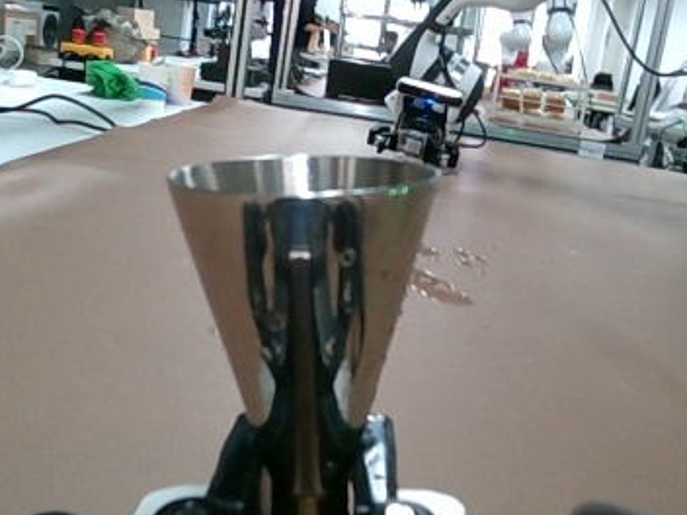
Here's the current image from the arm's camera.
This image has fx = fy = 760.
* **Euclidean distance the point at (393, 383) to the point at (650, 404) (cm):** 15.5
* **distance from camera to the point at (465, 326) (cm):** 52.8
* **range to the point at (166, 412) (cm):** 35.3
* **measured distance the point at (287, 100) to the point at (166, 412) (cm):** 206.9
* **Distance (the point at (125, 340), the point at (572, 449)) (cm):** 24.1
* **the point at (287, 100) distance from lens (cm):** 234.2
